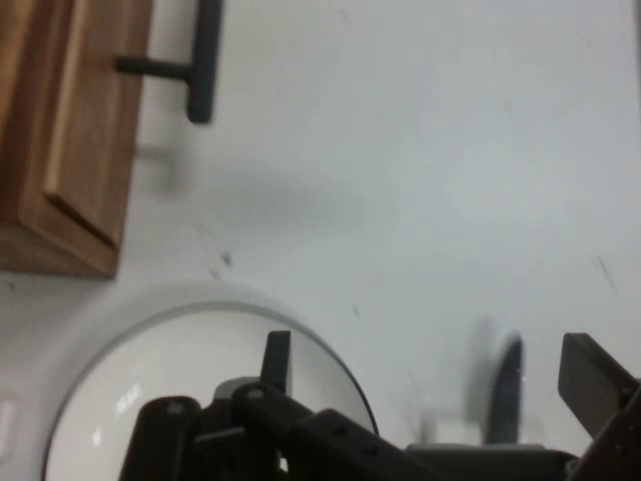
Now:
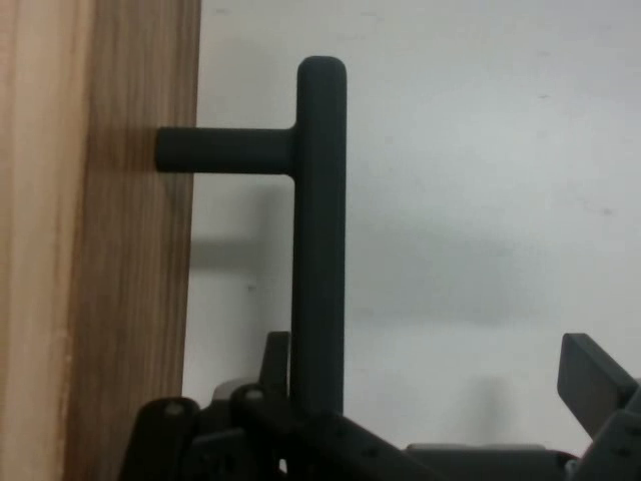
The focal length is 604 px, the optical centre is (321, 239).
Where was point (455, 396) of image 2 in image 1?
[454, 77]
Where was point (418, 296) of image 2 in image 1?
[436, 26]
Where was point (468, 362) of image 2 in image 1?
[462, 60]
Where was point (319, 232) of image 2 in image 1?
out of view
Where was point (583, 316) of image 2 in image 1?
[526, 42]
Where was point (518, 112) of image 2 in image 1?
out of view
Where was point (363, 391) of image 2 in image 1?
[403, 71]
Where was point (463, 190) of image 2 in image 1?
out of view
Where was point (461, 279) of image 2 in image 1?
[461, 19]
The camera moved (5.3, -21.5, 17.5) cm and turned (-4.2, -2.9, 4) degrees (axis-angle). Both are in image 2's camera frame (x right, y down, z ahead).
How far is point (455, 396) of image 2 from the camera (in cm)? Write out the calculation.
Same point in image 1: (454, 77)
Lens distortion: small
Without the rotation = (454, 77) rotated by (4.2, 2.9, -4) degrees = (476, 16)
Shift in y = 16 - 396 = -380 px
Pixels from centre = 16 - 239 = -223 px
Depth = (focal length * move down - pixels from centre * move ahead) / shift = (604 * (-21.5) - (-223) * 17.5) / (-380) = (-12986 - (-3902.5)) / (-380) = -9083.5 / (-380) = 23.9 cm
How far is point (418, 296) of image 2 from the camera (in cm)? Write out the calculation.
Same point in image 1: (436, 26)
Lens distortion: small
Without the rotation = (436, 26) rotated by (4.2, 2.9, -4) degrees = (455, -37)
Shift in y = -37 - 296 = -333 px
Pixels from centre = -37 - 239 = -276 px
Depth = (focal length * move down - pixels from centre * move ahead) / shift = (604 * (-21.5) - (-276) * 17.5) / (-333) = (-12986 - (-4830)) / (-333) = -8156 / (-333) = 24.5 cm
